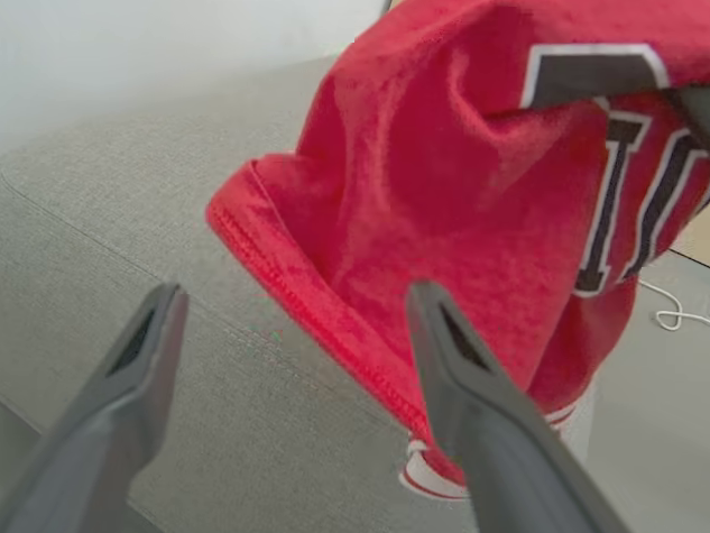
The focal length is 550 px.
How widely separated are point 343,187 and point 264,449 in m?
0.250

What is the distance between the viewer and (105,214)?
0.410 metres

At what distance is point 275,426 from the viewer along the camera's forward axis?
36.2 cm

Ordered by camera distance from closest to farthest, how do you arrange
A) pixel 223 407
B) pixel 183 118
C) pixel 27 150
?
pixel 223 407, pixel 27 150, pixel 183 118

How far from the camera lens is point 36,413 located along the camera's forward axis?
46.7 cm

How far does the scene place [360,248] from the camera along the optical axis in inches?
7.02

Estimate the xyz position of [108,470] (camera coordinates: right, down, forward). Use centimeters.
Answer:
(-3.3, 2.8, 7.0)

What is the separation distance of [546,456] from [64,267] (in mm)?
409

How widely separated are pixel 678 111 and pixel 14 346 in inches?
19.14

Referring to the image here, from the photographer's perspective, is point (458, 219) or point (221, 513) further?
point (221, 513)

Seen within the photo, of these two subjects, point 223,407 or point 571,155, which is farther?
point 223,407

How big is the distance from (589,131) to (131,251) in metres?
0.327

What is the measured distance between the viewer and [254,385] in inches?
14.42

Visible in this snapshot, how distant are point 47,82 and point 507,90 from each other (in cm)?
72.9

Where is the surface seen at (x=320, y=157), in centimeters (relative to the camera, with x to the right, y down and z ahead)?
(-1.1, -3.5, 17.4)

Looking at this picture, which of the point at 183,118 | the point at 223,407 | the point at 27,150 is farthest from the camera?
the point at 183,118

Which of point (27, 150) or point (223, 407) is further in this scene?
point (27, 150)

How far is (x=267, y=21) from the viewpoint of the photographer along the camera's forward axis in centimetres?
107.8

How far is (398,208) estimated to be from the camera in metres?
0.175

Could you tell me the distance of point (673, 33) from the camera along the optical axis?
163mm

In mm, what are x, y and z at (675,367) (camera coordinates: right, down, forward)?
(637, 201, 1168)

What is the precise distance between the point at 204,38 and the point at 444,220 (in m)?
0.897

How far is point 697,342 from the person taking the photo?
1.273m
